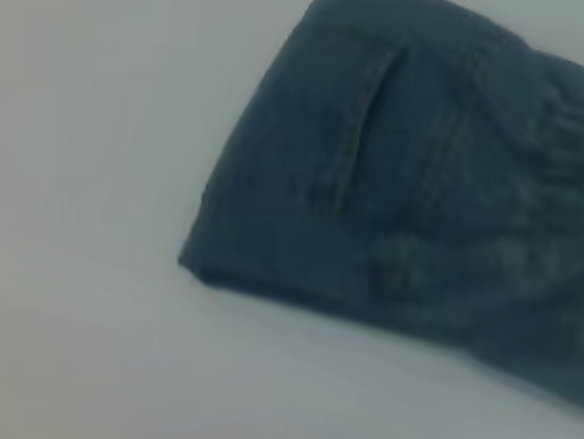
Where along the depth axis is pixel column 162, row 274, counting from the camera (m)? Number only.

0.714

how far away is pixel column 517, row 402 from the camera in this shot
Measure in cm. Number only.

63.7

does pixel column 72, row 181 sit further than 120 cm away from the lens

no

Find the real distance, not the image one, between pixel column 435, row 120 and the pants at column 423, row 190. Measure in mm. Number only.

38

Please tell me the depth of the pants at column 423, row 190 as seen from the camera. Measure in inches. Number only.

26.1

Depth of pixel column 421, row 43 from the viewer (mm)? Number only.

683

